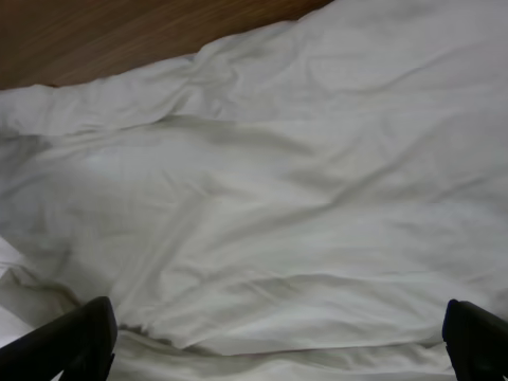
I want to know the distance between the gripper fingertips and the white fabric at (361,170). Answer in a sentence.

Distance from the claw tips to the white fabric at (361,170) is estimated at 137 millimetres.

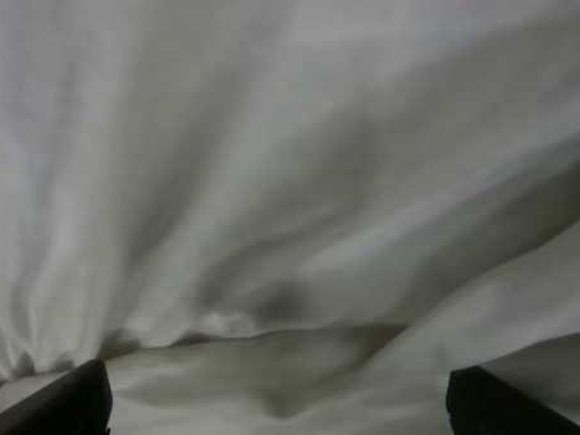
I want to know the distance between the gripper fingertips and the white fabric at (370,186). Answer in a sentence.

Distance from the claw tips to the white fabric at (370,186) is estimated at 48 millimetres.

